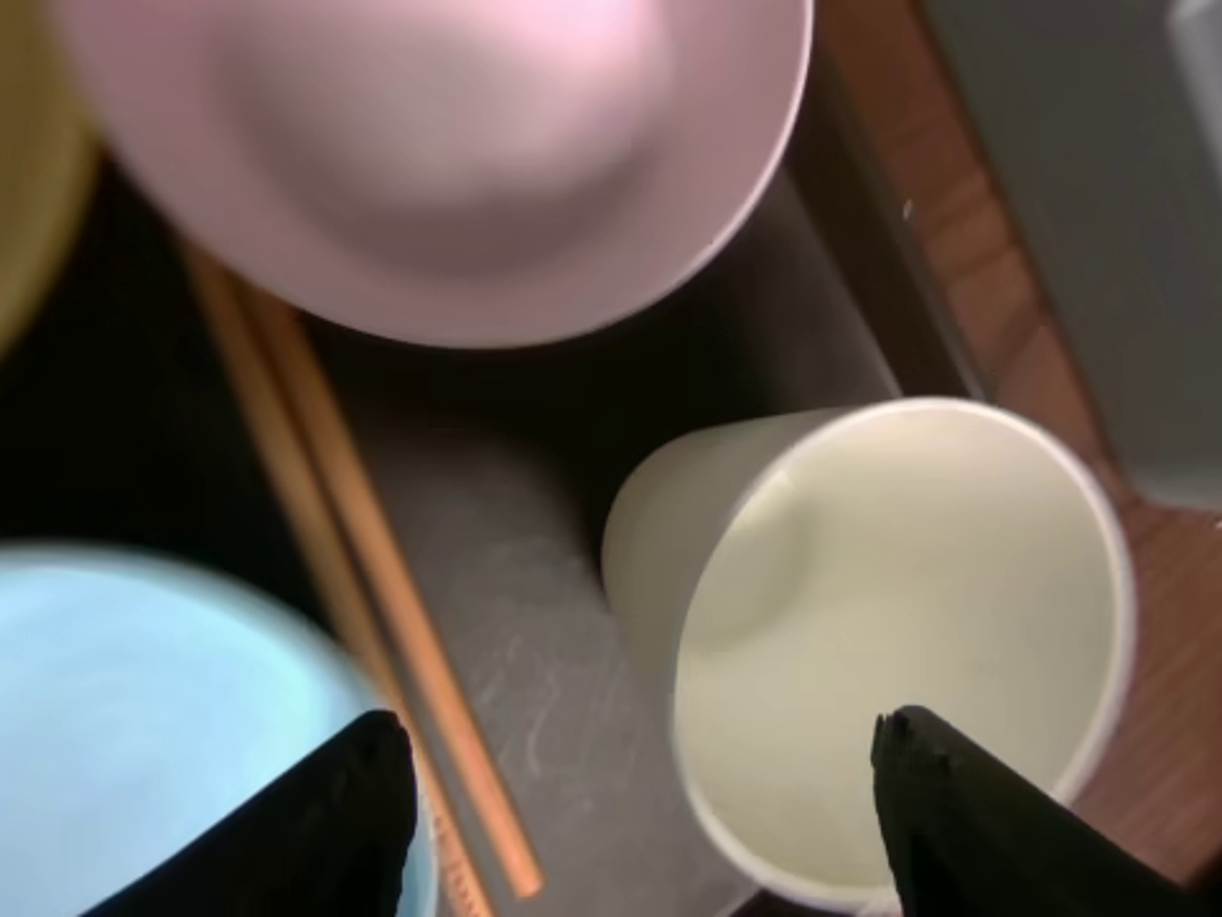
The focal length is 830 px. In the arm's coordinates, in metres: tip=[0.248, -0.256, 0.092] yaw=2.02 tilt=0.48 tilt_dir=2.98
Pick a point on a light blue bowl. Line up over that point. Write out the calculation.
Light blue bowl: at (75, 691)
Spot straight below the gripper: (511, 581)
Gap right in the picture ≈ -0.086 m
Gap up in the picture ≈ -0.017 m
Picture right, in the arm's axes = (cos(yaw), sin(yaw)) = (cos(2.02), sin(2.02)) = (-0.434, 0.901)
Picture up, in the arm's axes = (-sin(yaw), cos(yaw)) = (-0.901, -0.434)
Move = gap right · picture right + gap up · picture up = -0.086 · (-0.434, 0.901) + (-0.017) · (-0.901, -0.434) = (0.053, -0.070) m
Target = tip + move = (0.248, -0.256) + (0.053, -0.070) = (0.301, -0.326) m
Distance to move = √(0.053² + (-0.070)²) = 0.088 m
Already lined up (within 0.02 m)? 0.088 ≥ 0.02, so no
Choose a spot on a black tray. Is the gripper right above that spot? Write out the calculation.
Black tray: at (505, 436)
Spot straight below the gripper: (511, 581)
Gap right in the picture ≈ -0.001 m
Gap up in the picture ≈ 0.033 m
Picture right, in the arm's axes = (cos(yaw), sin(yaw)) = (cos(2.02), sin(2.02)) = (-0.434, 0.901)
Picture up, in the arm's axes = (-sin(yaw), cos(yaw)) = (-0.901, -0.434)
Move = gap right · picture right + gap up · picture up = -0.001 · (-0.434, 0.901) + 0.033 · (-0.901, -0.434) = (-0.029, -0.015) m
Target = tip + move = (0.248, -0.256) + (-0.029, -0.015) = (0.219, -0.271) m
Distance to move = √((-0.029)² + (-0.015)²) = 0.033 m
Lined up (within 0.02 m)? 0.033 ≥ 0.02, so no
